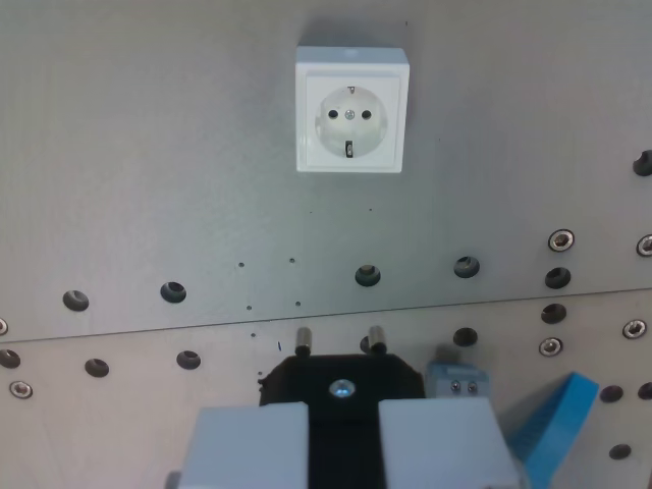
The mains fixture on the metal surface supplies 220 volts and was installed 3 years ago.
Looking at this photo, what's the depth of the spot at (87, 186)? I need it in centimeters. A rough figure will do.
roughly 41 centimeters
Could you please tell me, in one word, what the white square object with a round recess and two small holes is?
Socket
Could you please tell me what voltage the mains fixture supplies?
It supplies 220 volts.
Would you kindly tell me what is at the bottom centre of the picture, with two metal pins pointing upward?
A robot gripper
What's the range from the camera to the spot at (558, 423)? I need it in centimeters. A rough figure will do.
roughly 48 centimeters
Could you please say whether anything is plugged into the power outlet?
Nothing plugged in
